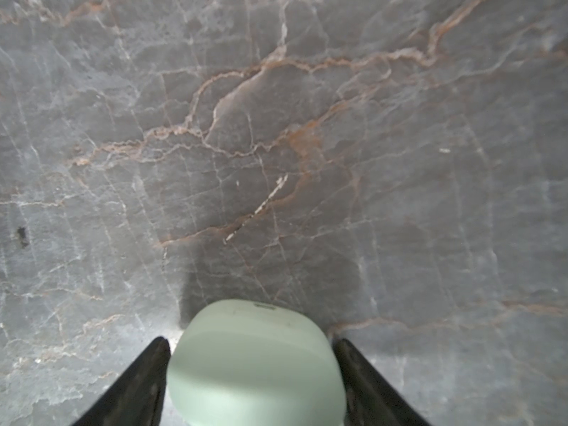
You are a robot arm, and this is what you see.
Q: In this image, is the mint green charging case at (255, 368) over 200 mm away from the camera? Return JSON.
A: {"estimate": false}
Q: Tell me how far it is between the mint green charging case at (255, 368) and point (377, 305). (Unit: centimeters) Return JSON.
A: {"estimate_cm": 5.3}
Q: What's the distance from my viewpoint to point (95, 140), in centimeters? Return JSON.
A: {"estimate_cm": 8.4}
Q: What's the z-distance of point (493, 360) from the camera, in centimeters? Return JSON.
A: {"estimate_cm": 10.4}
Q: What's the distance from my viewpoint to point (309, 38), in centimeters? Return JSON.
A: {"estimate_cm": 8.2}
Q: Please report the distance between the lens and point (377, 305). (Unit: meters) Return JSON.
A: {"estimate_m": 0.099}
